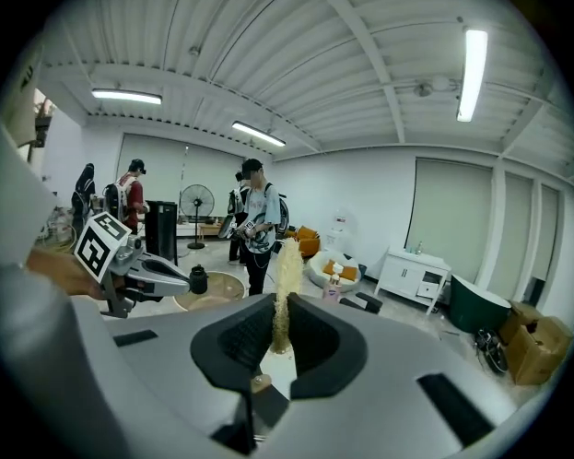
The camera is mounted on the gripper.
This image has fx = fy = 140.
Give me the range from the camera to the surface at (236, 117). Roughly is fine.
231 centimeters

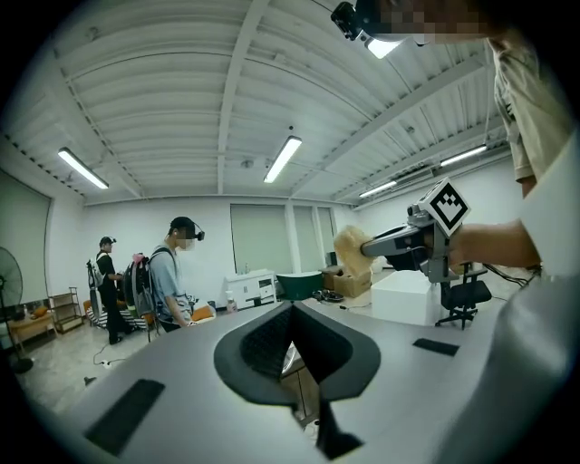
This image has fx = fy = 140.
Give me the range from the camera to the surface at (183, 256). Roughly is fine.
247 centimeters

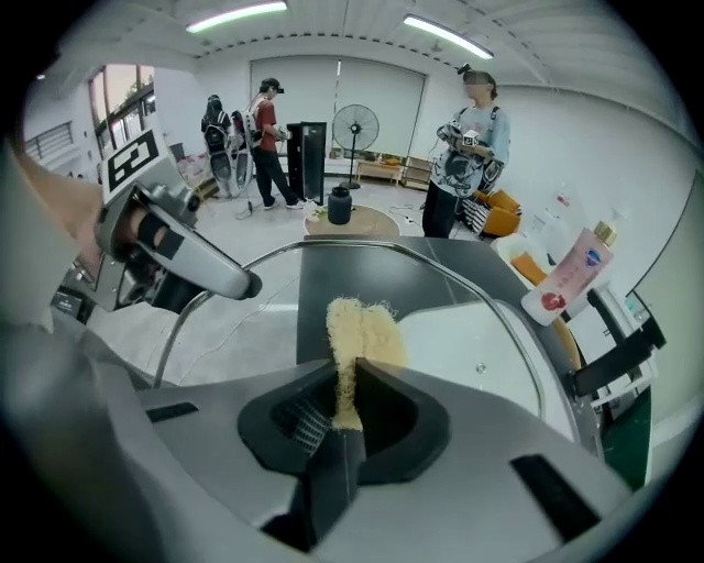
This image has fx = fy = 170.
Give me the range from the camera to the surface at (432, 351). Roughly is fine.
18 centimeters

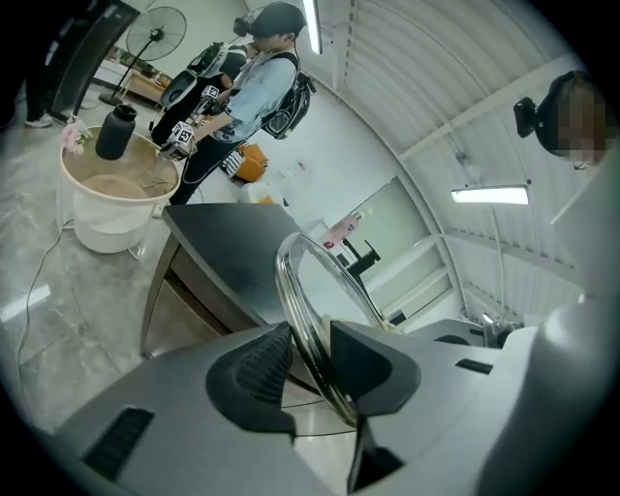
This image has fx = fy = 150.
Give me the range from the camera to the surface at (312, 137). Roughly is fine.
242 centimeters

